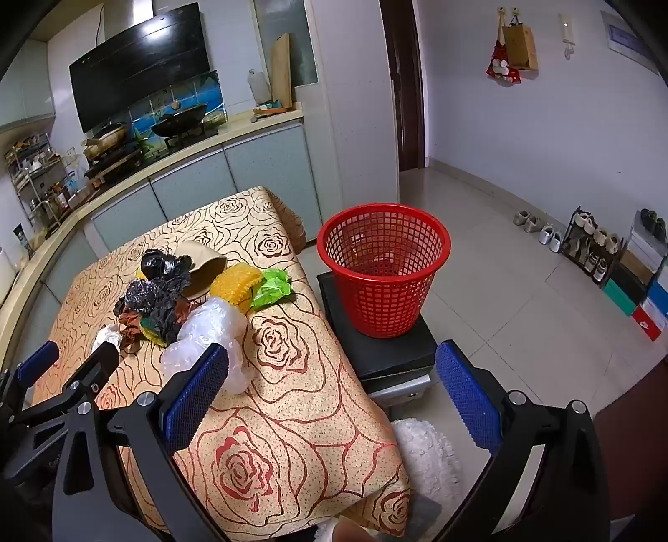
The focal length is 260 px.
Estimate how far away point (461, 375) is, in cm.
8.0
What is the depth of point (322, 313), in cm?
28.8
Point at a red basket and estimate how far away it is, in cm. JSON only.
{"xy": [383, 253], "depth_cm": 51.2}
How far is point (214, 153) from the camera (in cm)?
93.7
